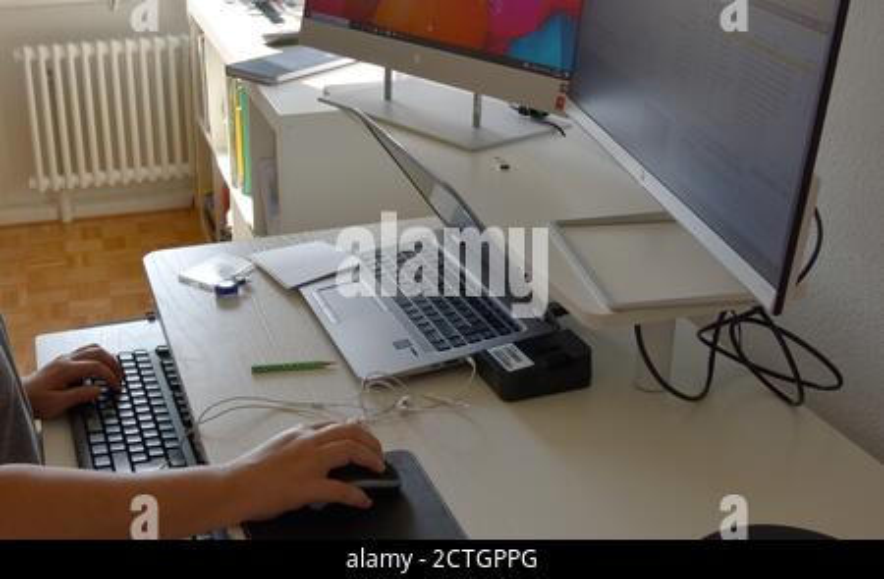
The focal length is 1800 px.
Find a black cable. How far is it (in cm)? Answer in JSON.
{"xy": [743, 358], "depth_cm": 230.2}
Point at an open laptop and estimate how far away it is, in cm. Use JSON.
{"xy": [419, 289], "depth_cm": 242.3}
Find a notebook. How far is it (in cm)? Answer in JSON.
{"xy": [303, 263], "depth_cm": 251.0}
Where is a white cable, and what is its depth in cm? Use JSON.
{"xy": [340, 409], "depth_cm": 218.5}
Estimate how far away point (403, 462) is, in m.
2.09
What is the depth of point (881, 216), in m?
2.14
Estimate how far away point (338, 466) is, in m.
2.02
